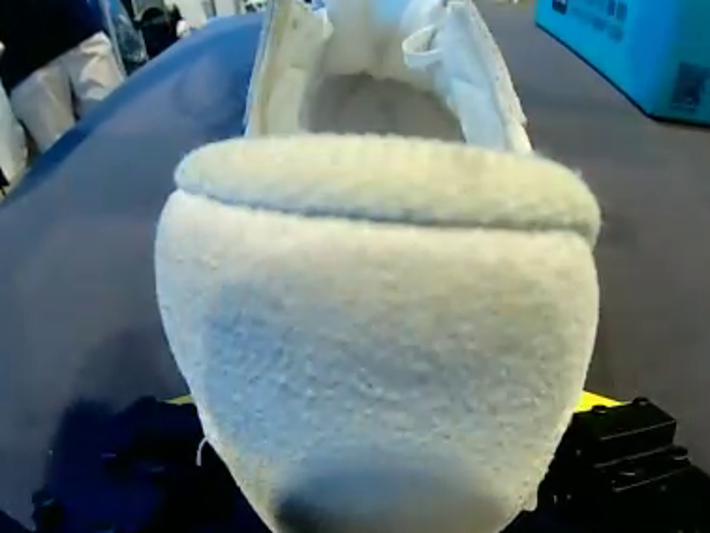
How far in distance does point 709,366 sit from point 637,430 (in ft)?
0.380

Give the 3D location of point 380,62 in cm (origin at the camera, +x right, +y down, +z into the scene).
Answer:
(1.0, -9.4, 16.6)

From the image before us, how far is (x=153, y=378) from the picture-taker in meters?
0.151

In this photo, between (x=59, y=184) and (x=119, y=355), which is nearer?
(x=119, y=355)

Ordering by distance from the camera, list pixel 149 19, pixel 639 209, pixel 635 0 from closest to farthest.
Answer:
pixel 639 209
pixel 635 0
pixel 149 19

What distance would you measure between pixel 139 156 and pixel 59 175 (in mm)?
107

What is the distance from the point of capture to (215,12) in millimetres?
3614

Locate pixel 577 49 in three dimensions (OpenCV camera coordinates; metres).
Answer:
(0.273, -0.269, 0.381)

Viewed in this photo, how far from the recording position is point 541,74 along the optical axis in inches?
13.32

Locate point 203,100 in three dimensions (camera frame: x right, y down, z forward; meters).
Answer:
(-0.158, -0.165, 0.358)

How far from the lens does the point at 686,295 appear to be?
14.5 cm

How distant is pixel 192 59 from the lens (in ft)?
1.608

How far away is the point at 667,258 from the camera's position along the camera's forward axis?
163 mm

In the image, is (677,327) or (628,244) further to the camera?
(628,244)

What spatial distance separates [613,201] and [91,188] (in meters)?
0.378

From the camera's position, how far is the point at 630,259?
0.166m

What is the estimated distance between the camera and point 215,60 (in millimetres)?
459

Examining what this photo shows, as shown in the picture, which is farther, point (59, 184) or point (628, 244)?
point (59, 184)

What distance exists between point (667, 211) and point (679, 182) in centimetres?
4.4

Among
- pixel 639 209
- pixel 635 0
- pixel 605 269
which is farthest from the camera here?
pixel 635 0

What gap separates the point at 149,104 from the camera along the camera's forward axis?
379 mm

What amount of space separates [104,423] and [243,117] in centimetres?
26.4

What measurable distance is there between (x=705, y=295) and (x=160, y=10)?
13.177 ft
